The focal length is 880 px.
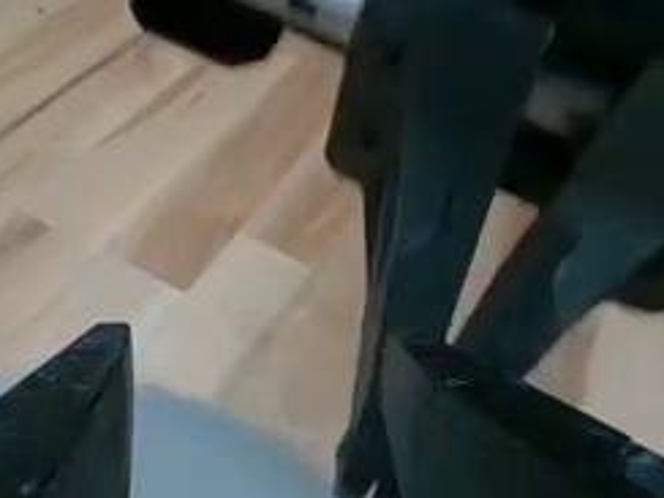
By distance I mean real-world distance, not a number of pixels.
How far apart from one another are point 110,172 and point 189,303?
8.9 centimetres

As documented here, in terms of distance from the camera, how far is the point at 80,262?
0.37 meters

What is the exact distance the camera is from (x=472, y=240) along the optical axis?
14.4cm

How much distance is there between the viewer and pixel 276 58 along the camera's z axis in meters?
0.54

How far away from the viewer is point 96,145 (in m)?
0.43

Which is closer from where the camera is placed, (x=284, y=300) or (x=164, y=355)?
(x=164, y=355)

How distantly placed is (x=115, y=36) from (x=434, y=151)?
1.325 ft

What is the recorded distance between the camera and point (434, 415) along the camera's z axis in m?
0.09

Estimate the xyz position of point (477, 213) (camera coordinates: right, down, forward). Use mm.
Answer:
(22, -6, 145)

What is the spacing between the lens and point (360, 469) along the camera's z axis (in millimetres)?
135

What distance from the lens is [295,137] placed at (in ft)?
1.58

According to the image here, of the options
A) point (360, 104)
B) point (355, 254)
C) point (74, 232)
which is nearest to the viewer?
point (360, 104)

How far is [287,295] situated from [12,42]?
227 mm

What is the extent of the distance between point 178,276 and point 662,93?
0.885 ft

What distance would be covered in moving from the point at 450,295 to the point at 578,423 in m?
0.06

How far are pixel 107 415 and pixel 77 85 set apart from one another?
40.9cm

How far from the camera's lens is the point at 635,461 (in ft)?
0.25

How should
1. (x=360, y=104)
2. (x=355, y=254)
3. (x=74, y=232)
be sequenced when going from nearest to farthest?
(x=360, y=104) < (x=74, y=232) < (x=355, y=254)

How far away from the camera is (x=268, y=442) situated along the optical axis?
0.34 meters

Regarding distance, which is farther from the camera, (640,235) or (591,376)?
(591,376)

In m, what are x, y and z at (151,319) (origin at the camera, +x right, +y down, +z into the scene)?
(-0.075, 0.030, 0.361)

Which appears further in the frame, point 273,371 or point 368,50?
point 273,371

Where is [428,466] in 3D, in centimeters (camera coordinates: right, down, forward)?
(0.9, 2.2, 9.3)
